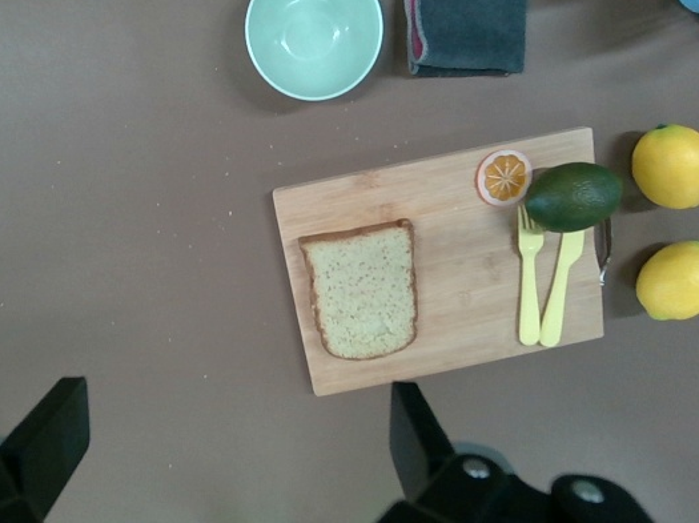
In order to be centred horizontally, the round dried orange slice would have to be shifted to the left.
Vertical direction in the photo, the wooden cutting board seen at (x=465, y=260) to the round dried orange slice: up.
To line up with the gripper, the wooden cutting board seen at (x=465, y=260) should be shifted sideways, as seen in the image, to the left.
